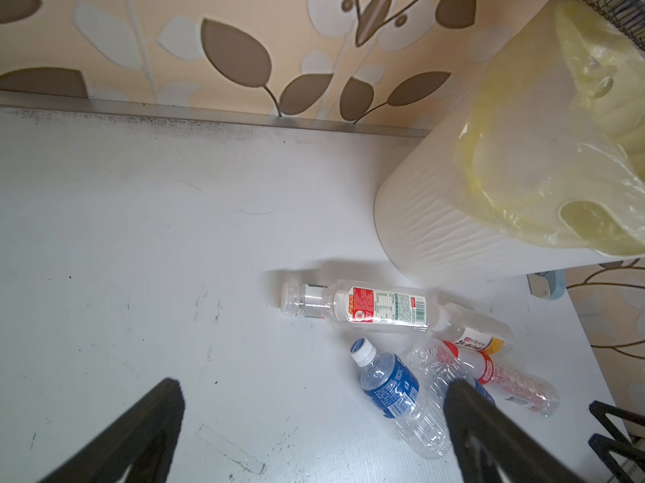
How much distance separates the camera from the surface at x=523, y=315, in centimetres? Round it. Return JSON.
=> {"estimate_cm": 57}
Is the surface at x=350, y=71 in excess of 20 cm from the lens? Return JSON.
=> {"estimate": true}
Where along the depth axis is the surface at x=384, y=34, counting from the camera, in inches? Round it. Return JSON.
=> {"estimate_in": 15}
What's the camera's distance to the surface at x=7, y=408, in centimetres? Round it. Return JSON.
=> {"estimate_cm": 24}
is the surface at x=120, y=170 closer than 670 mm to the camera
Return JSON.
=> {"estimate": true}
